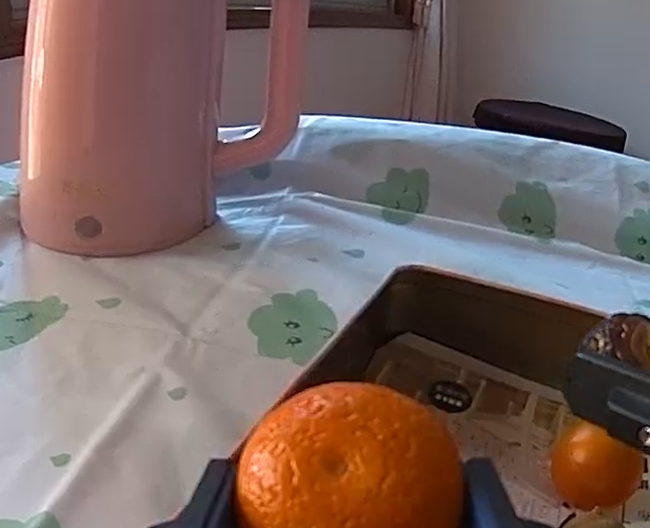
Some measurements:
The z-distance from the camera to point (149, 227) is 35.4 centimetres.
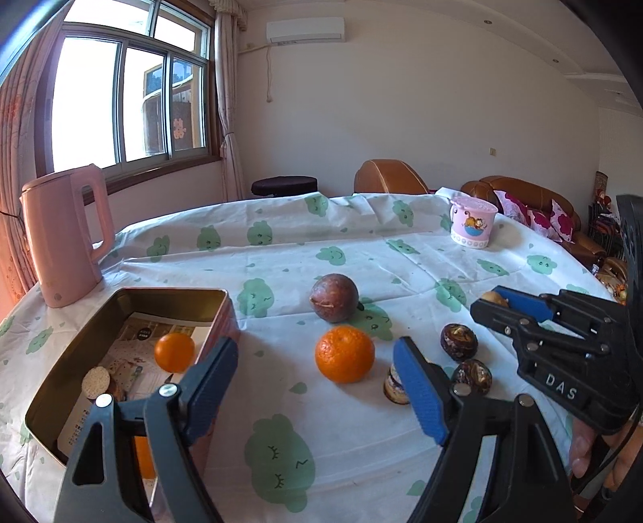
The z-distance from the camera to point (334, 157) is 228.8 centimetres.
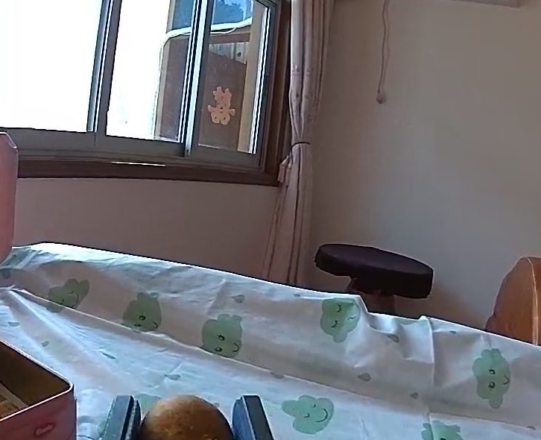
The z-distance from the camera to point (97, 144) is 155.1 centimetres.
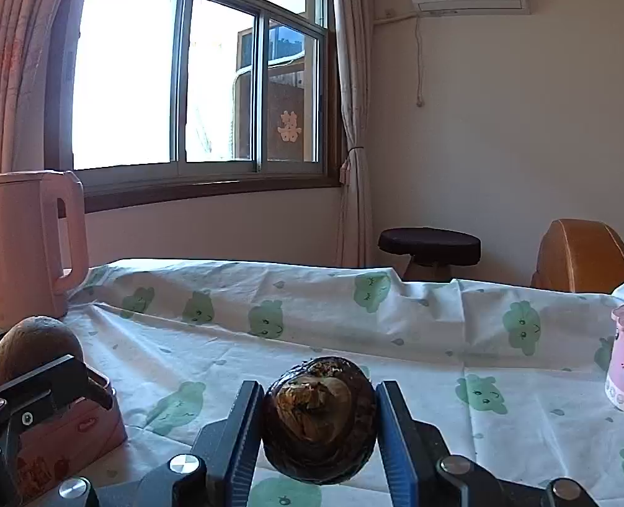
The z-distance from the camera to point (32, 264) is 42.0 centimetres.
